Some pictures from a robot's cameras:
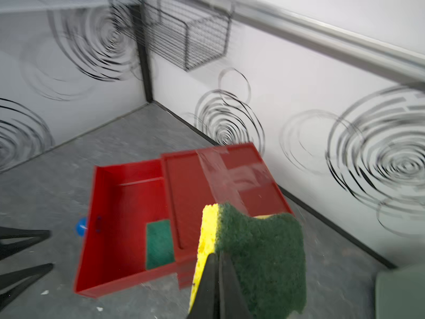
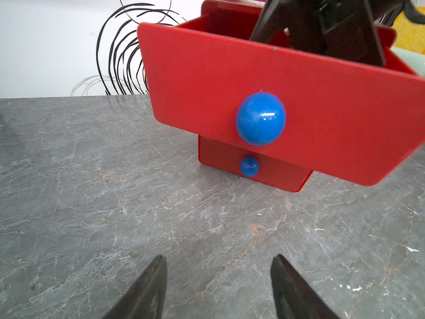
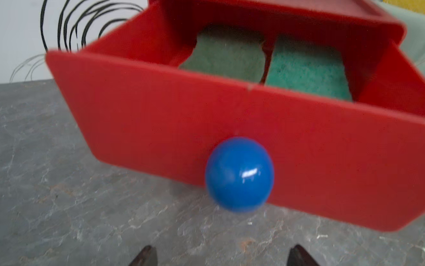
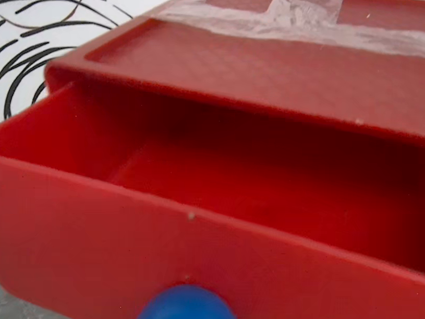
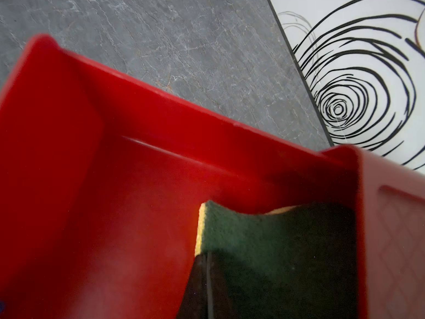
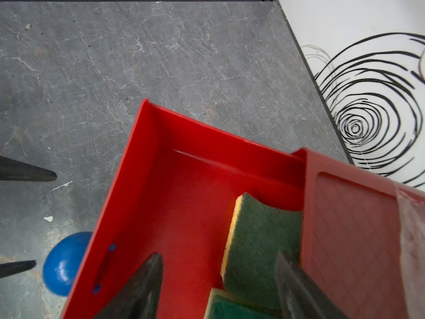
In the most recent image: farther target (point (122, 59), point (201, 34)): point (201, 34)
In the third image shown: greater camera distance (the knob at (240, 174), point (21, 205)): point (21, 205)
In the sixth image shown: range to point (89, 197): 0.278 meters
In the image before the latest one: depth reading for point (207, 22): 0.348 meters
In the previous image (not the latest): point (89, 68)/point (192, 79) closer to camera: point (89, 68)
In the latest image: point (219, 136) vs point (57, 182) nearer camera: point (219, 136)
